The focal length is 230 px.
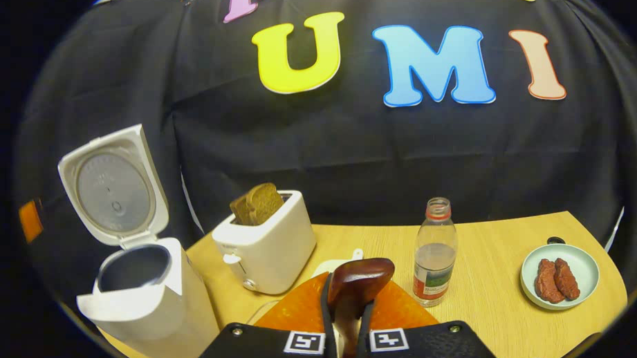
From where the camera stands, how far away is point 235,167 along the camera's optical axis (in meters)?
0.774

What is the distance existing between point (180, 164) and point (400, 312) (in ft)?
3.220

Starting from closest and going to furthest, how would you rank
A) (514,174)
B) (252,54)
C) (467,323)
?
1. (467,323)
2. (514,174)
3. (252,54)

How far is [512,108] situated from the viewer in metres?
0.424

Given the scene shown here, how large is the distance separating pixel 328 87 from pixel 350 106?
0.093 m

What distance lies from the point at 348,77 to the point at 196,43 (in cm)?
70.5

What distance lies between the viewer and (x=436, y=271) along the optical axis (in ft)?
0.785

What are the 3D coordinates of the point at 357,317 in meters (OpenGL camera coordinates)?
(0.019, -0.085, -0.097)

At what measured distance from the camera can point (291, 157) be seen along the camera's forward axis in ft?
2.290

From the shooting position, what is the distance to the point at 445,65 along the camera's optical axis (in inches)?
18.37

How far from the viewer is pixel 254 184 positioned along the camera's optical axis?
2.560 feet

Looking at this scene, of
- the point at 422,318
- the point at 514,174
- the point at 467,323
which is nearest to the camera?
the point at 422,318

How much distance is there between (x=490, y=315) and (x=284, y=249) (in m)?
0.394

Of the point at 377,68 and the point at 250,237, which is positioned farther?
the point at 377,68

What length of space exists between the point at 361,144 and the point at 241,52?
569 mm

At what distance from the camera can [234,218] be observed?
415mm

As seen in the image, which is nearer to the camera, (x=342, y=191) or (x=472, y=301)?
(x=472, y=301)

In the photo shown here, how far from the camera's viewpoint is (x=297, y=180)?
0.716 meters

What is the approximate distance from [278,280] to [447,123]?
59.6 centimetres

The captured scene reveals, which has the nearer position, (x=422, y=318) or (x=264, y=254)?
(x=422, y=318)

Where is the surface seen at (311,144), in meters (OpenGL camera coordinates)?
(-0.022, 0.117, -0.664)

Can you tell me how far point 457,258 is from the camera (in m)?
0.368

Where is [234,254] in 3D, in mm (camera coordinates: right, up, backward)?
(-149, -147, -349)
